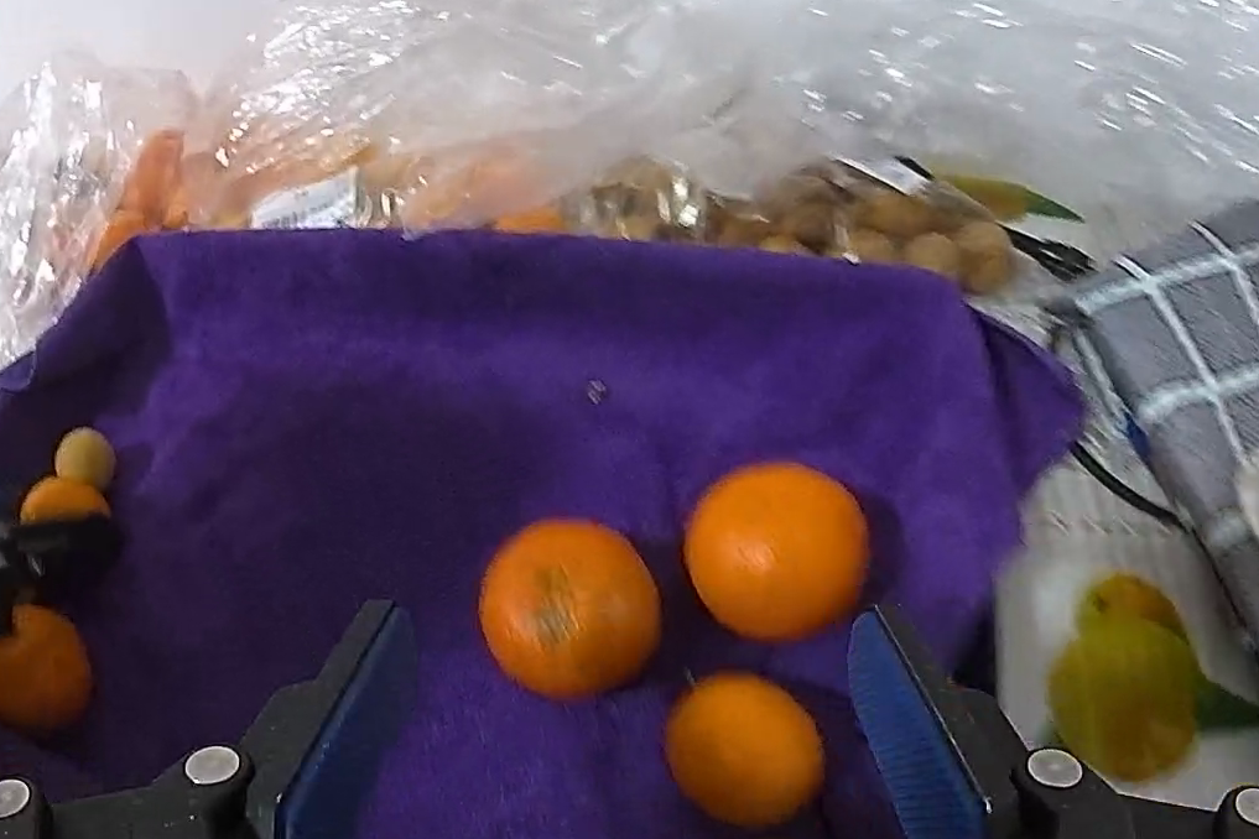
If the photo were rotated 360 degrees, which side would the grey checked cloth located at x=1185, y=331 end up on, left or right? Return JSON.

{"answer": "right"}

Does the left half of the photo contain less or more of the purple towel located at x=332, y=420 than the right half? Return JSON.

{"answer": "more"}

